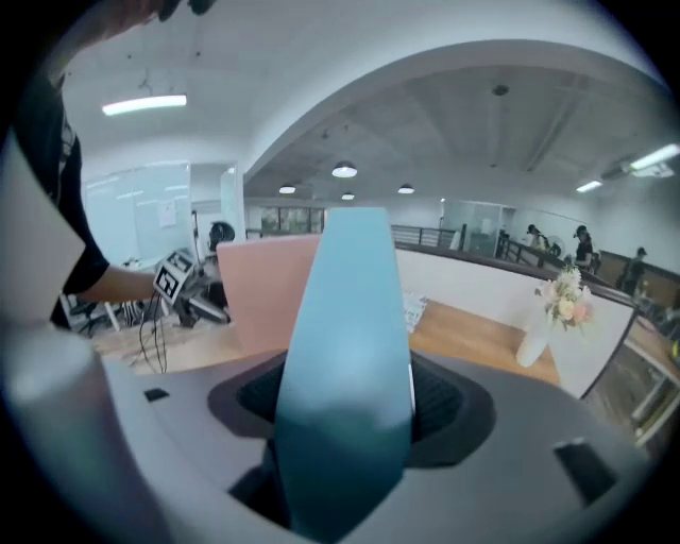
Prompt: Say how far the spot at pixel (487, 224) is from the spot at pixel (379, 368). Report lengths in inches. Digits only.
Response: 257.3

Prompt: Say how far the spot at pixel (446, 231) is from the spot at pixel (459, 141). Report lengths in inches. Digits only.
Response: 116.1

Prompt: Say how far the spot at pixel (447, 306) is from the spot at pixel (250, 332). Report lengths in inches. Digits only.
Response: 30.4

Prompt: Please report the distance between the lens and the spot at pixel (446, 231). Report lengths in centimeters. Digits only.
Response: 511.0

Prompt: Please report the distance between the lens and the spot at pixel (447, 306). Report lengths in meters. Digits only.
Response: 0.668

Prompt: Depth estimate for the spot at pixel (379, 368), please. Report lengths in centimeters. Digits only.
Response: 9.3

